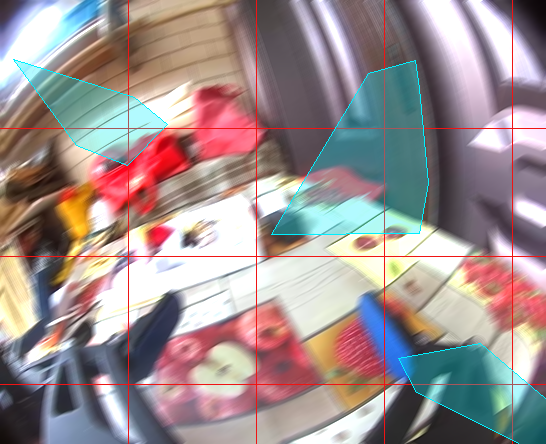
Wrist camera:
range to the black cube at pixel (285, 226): 325 mm
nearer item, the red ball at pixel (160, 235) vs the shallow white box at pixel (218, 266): the shallow white box
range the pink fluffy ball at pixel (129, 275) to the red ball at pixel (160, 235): 155 mm
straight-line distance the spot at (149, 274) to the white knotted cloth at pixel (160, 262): 34 mm
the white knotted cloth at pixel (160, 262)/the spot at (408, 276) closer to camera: the spot at (408, 276)
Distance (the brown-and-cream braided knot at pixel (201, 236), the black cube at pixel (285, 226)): 135 mm
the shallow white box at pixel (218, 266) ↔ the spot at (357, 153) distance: 641 mm
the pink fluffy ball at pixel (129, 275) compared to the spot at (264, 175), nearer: the pink fluffy ball at pixel (129, 275)
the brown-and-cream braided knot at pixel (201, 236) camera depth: 330 mm
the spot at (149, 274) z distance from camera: 286 mm
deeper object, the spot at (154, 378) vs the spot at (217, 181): the spot at (217, 181)
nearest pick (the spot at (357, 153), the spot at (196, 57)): the spot at (357, 153)
